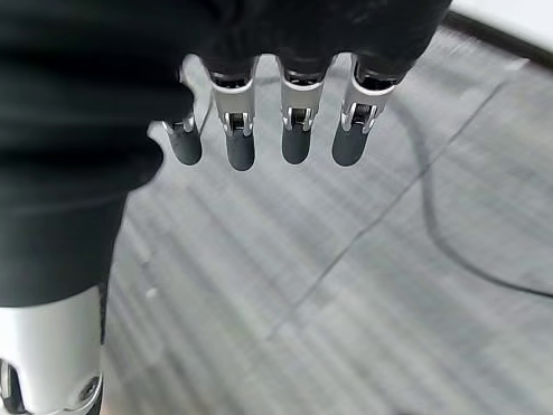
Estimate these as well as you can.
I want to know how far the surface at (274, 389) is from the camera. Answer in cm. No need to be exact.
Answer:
about 67 cm
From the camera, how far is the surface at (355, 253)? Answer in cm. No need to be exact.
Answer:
about 67 cm
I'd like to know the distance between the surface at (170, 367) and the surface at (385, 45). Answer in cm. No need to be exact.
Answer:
about 87 cm
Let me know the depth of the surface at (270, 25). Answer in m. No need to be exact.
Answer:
about 0.08 m
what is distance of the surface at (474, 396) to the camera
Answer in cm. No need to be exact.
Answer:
about 54 cm
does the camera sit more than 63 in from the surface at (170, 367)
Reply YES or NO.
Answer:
NO
